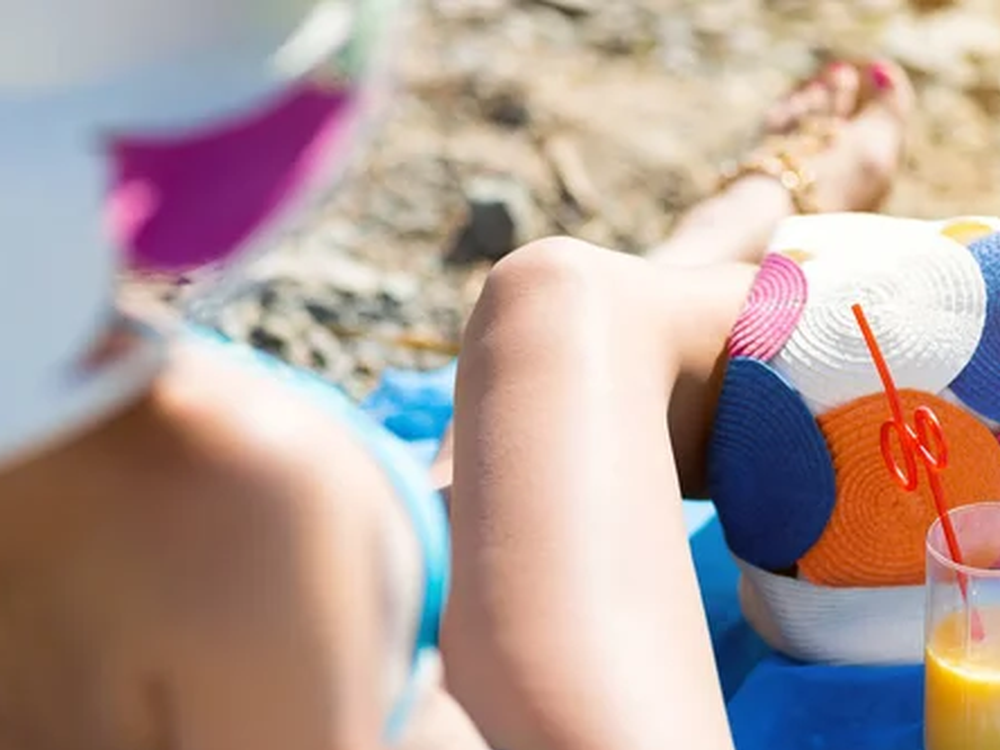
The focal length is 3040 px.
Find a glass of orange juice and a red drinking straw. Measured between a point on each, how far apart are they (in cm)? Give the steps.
Glass of orange juice: pixel (994, 661), depth ≈ 138.1 cm
Red drinking straw: pixel (920, 449), depth ≈ 138.3 cm
Offset in the image plane ≈ 10.2 cm
Depth offset = 138.3 - 138.1 = 0.2 cm
Total distance = √(offset in the image plane² + depth offset²) = √(10.2² + 0.2²) = 10.2 cm
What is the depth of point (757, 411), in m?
1.434
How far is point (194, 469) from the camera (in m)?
0.965
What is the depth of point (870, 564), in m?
1.450
